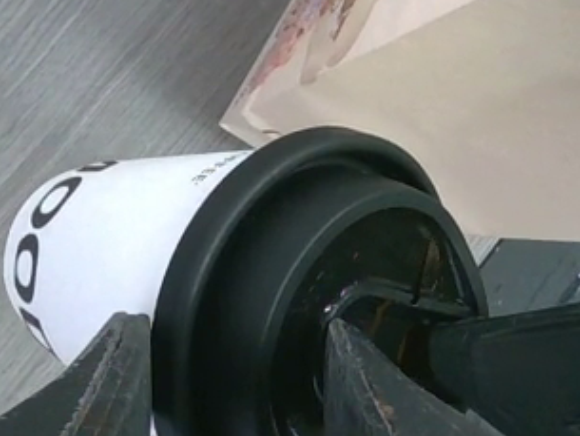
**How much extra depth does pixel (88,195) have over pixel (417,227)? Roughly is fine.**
Roughly 4 centimetres.

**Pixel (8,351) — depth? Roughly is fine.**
Roughly 37 centimetres.

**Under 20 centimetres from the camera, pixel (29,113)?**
No.

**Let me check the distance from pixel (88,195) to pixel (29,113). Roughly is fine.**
Roughly 20 centimetres.

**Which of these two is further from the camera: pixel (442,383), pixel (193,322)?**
Pixel (442,383).

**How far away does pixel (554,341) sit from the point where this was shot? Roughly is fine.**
Roughly 15 centimetres.

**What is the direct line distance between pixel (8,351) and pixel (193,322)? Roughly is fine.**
Roughly 27 centimetres.

